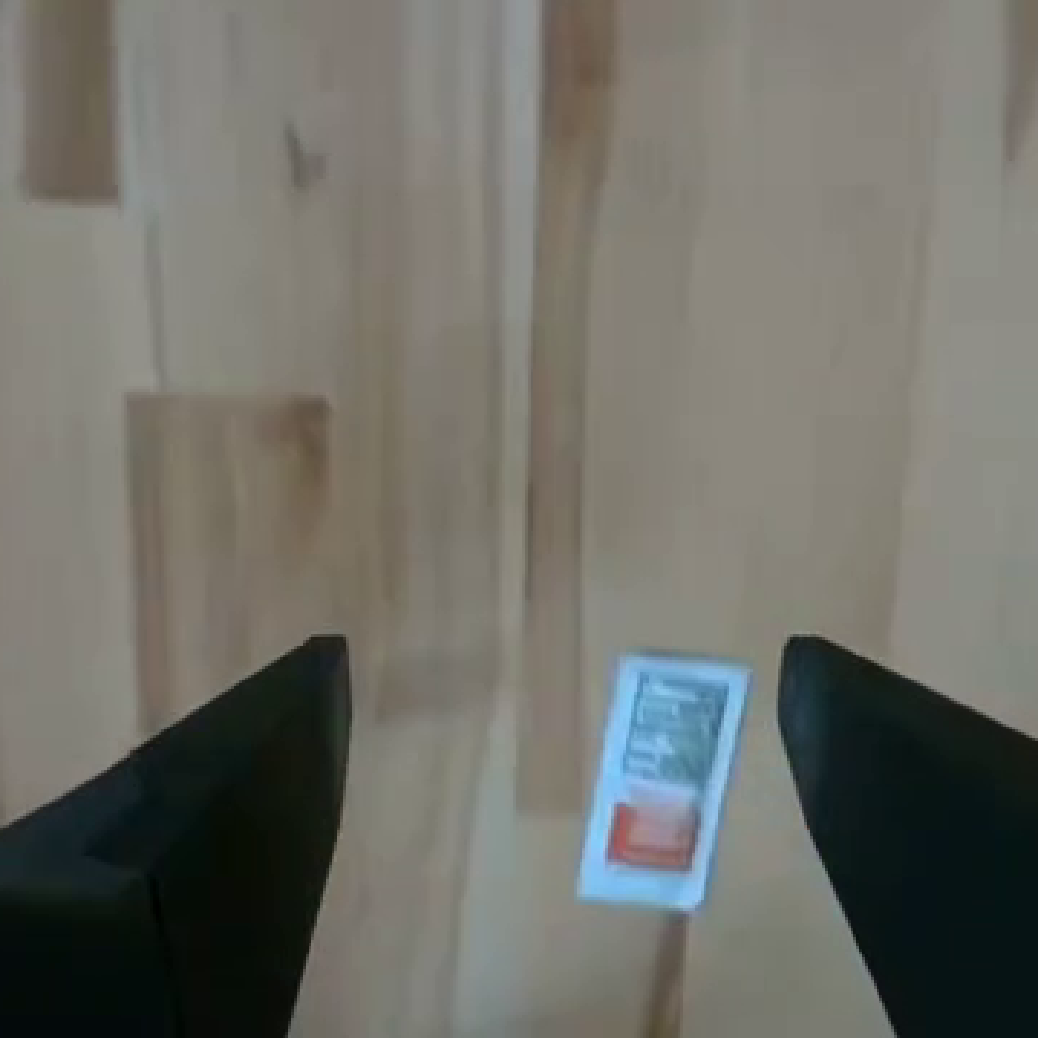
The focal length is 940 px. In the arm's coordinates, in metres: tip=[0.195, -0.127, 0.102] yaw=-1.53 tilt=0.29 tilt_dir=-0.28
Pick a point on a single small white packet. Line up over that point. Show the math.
Single small white packet: pixel (664, 779)
Where the gripper would land: (496, 577)
Offset right in the picture ≈ 0.041 m
Offset up in the picture ≈ -0.051 m
Picture right, in the arm's axes = (cos(yaw), sin(yaw)) = (cos(-1.53), sin(-1.53)) = (0.041, -0.999)
Picture up, in the arm's axes = (-sin(yaw), cos(yaw)) = (0.999, 0.041)
Move = offset right × picture right + offset up × picture up = 0.041 × (0.041, -0.999) + (-0.051) × (0.999, 0.041) = (-0.049, -0.043) m
Goal = tip + move = (0.195, -0.127) + (-0.049, -0.043) = (0.146, -0.170) m
Distance to move = √((-0.049)² + (-0.043)²) = 0.065 m
Lined up to begin with (within 0.02 m)? 0.065 ≥ 0.02, so no
